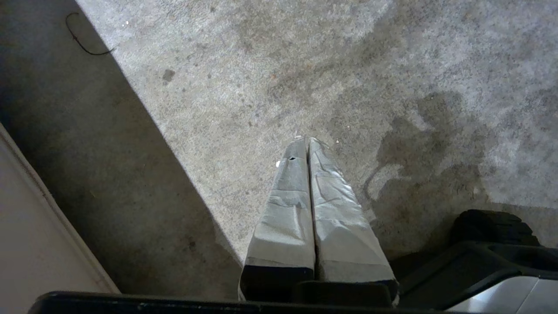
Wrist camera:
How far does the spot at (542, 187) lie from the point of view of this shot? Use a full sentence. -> The spot at (542, 187) appears at a camera distance of 50.8 centimetres.
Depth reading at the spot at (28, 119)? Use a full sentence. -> The range from the camera to the spot at (28, 119) is 53.7 centimetres.
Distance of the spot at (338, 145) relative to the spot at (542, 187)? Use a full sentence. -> The spot at (542, 187) and the spot at (338, 145) sit about 37.7 centimetres from each other.
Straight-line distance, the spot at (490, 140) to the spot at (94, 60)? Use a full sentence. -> The Euclidean distance from the spot at (490, 140) to the spot at (94, 60) measures 72.8 centimetres.
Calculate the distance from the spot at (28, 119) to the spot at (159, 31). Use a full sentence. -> The distance from the spot at (28, 119) to the spot at (159, 31) is 31.0 centimetres.
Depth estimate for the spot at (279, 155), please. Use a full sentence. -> The spot at (279, 155) lies at roughly 52.1 centimetres from the camera.
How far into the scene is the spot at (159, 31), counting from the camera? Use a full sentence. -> The range from the camera to the spot at (159, 31) is 49.7 centimetres.
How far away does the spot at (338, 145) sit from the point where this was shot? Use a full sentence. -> The spot at (338, 145) has a depth from the camera of 51.3 centimetres.
